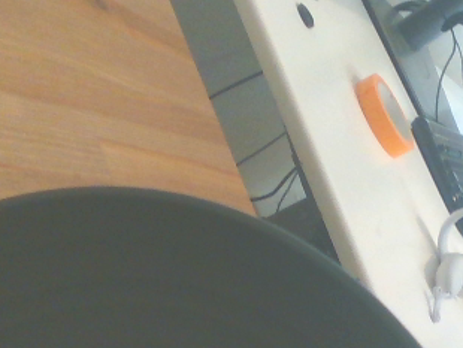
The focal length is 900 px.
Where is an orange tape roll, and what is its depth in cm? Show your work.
Location: (387, 114)
Opposite edges: (365, 78), (403, 154)
Size in the image = sqrt((403 - 365)^2 + (154 - 78)^2) = 85 px
Real size ≈ 10.6 cm
Distance = focal length * real size / size in the image = 900 * 10.6 / 85 = 112.2 cm
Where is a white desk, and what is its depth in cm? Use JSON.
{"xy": [317, 78], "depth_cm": 98.2}
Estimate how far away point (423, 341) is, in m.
0.91
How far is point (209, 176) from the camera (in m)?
0.66
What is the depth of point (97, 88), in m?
0.57
